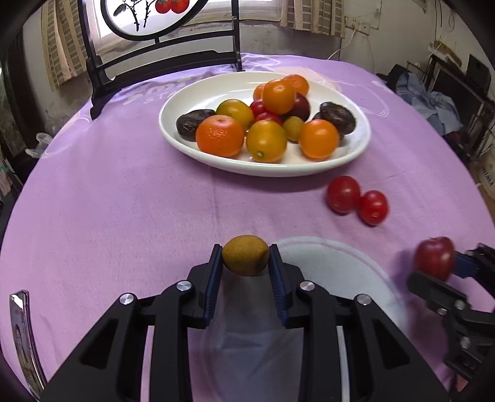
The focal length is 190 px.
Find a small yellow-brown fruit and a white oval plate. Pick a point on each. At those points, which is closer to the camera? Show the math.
Small yellow-brown fruit: at (245, 259), depth ≈ 10.9 cm
White oval plate: at (305, 166), depth ≈ 13.0 cm
Comparison: 10.9 < 13.0
Closer to the camera: small yellow-brown fruit
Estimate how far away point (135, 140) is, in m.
0.214
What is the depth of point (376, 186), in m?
0.167
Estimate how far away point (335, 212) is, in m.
0.150
